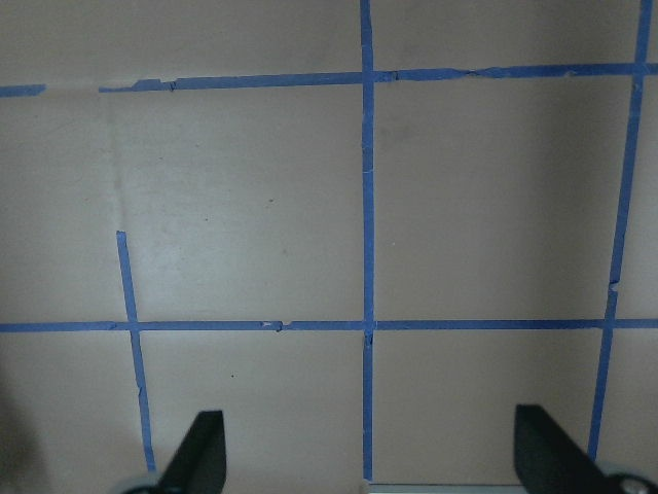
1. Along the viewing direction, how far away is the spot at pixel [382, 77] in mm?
429 millimetres
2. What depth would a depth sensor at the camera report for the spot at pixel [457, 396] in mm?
504 millimetres
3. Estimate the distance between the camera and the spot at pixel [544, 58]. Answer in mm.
419 millimetres
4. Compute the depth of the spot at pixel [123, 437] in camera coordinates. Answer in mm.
535 millimetres
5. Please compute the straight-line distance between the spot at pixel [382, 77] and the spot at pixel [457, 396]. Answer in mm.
332 millimetres
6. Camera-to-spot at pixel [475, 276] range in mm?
471 millimetres
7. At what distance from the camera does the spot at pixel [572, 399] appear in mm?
499 millimetres
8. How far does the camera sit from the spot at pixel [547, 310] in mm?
476 millimetres
